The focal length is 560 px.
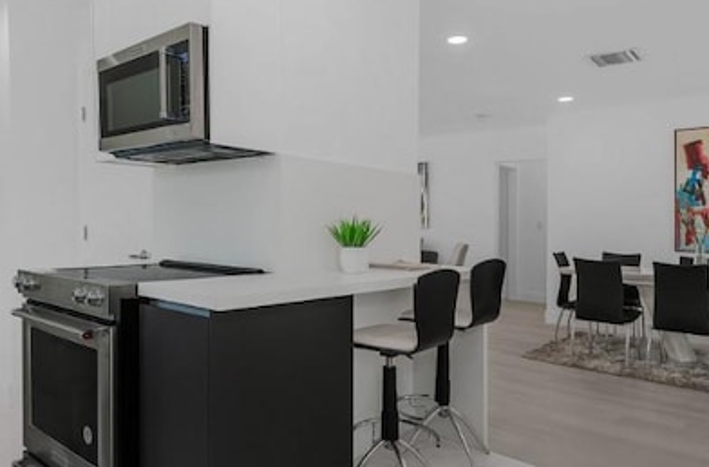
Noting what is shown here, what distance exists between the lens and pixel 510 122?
7870mm

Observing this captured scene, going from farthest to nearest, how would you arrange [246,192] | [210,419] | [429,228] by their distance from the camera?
[429,228] > [246,192] > [210,419]

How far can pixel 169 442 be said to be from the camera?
1.71 meters

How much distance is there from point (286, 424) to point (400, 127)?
1.86 meters

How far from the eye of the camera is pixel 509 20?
400 cm

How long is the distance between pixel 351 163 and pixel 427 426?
4.84ft

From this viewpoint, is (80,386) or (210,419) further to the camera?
(80,386)

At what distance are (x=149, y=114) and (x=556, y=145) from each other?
619 cm

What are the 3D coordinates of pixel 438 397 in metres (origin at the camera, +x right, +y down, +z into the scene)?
(0.41, 0.81, 2.82)

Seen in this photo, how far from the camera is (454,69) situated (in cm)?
523

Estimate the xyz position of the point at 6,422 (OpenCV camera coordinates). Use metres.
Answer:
(-2.02, 1.10, 3.05)

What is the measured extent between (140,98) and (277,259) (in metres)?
0.87

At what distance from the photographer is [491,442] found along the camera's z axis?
122 inches

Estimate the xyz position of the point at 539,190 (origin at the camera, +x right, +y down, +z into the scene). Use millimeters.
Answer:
(2767, -640, 8750)

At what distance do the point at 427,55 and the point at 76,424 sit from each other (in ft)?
12.9

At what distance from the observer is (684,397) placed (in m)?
4.14

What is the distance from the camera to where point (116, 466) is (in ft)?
5.87

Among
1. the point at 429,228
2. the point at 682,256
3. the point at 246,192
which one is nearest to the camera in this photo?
the point at 246,192

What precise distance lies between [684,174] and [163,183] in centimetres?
576

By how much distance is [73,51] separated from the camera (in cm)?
370

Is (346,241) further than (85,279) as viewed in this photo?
Yes

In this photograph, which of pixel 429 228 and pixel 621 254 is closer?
pixel 621 254

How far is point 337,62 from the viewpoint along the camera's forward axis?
269 centimetres
